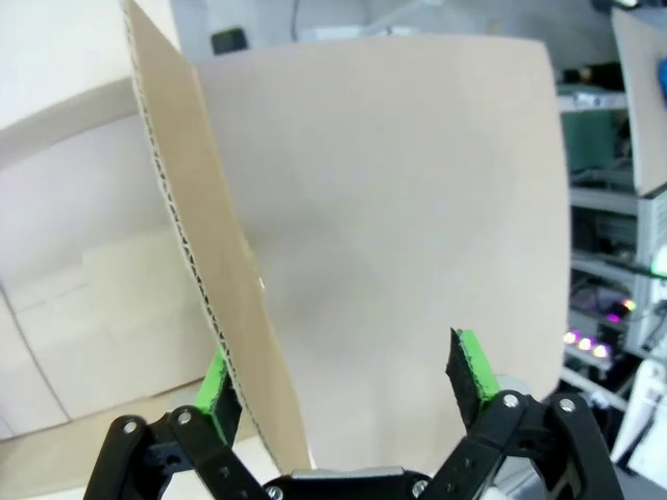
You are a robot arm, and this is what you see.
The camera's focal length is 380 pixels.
**Which one's further back, the point at (44, 205) or the point at (560, 281)?
[a] the point at (560, 281)
[b] the point at (44, 205)**
a

**I'm checking: the point at (362, 174) further than 500 mm from the camera?
[a] Yes
[b] No**
b

**what is distance of the point at (518, 215) to the camera
[a] 261 mm
[b] 448 mm**
b

**Of the point at (468, 315) and the point at (69, 35), which one is farther from the camera?
[a] the point at (468, 315)
[b] the point at (69, 35)**
a

**Tell me the distance between the camera and the point at (574, 173).
[a] 1422 mm
[b] 769 mm**
a

